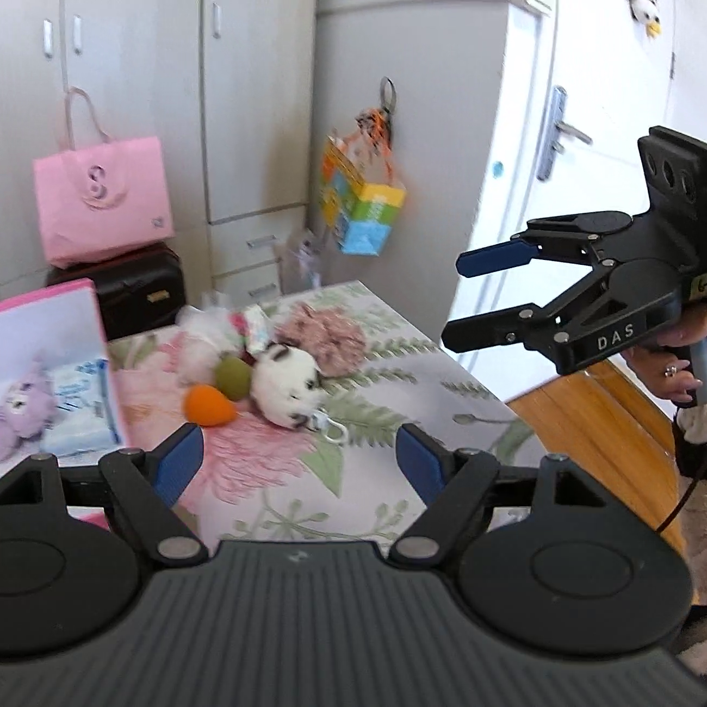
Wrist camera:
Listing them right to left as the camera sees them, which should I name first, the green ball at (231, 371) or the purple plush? the green ball
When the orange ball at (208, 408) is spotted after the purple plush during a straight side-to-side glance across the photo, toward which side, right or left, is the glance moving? right
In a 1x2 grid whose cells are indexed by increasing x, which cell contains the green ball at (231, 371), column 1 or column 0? column 0
